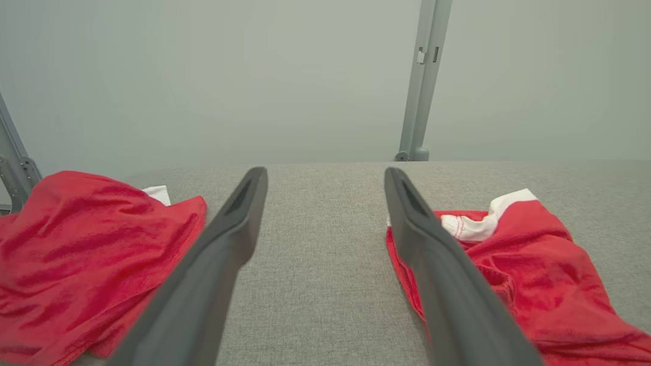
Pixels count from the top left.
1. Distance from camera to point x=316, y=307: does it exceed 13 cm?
Yes.
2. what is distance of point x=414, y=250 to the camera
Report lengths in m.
0.083 m.
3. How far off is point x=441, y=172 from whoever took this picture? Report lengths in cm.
44.3 cm.
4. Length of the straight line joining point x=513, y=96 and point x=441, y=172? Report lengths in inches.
18.1 in.
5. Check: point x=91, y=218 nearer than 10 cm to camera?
No.
